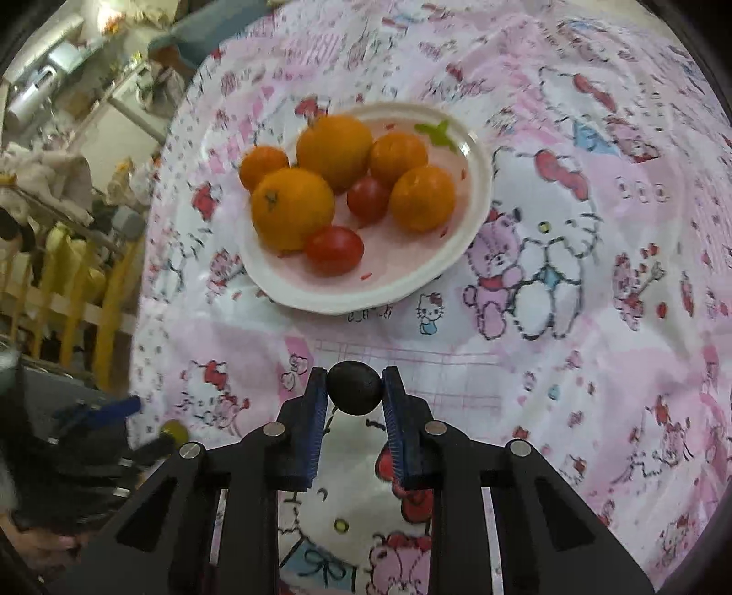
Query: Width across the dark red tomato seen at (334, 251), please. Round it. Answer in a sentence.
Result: From the image, the width of the dark red tomato seen at (334, 251) is estimated at 0.04 meters.
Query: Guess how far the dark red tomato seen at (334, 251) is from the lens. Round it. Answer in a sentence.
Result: In camera coordinates, the dark red tomato seen at (334, 251) has a depth of 0.18 meters.
